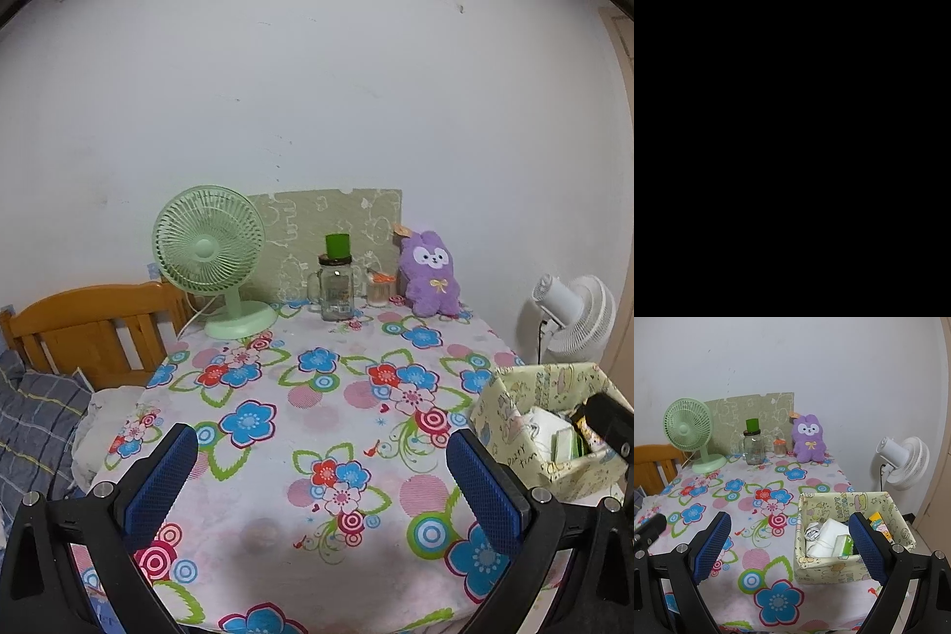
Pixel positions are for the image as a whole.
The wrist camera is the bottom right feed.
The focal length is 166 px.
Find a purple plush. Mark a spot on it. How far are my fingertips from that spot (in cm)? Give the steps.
Where the fingertips would meet: at (790, 514), depth ≈ 12.9 cm
Purple plush: at (809, 438), depth ≈ 66.1 cm
Ahead = object depth − fingertip depth = 66.1 − 12.9 = 53.2 cm
Right of the fingertips ≈ 7.9 cm
Down from the fingertips ≈ -16.2 cm
Straight-line distance = √(ahead² + right² + down²) = √(53.2² + 7.9² + (-16.2)²) = 56.2 cm
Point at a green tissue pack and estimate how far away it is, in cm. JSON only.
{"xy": [844, 545], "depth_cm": 23.5}
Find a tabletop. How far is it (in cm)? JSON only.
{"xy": [764, 559], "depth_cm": 29.4}
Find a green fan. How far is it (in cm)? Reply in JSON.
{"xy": [690, 436], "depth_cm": 52.1}
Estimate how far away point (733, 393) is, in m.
0.668
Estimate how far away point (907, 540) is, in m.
0.204
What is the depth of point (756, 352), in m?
0.586
